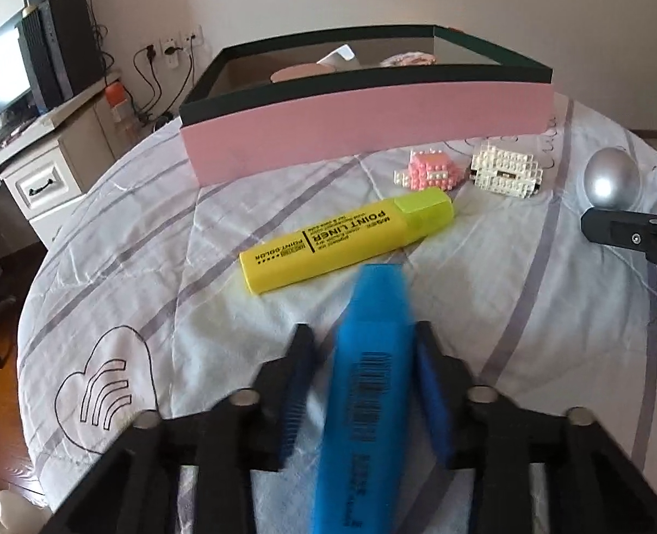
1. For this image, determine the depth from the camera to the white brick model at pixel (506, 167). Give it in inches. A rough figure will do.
6
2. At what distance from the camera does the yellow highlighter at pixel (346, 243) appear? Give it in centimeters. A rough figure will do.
14
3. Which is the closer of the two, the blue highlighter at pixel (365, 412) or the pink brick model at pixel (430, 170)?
blue highlighter
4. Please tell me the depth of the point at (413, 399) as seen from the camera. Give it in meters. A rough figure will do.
0.10
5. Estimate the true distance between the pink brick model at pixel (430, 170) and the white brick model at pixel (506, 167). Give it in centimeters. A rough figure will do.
4
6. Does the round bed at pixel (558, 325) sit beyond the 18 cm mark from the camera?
No.
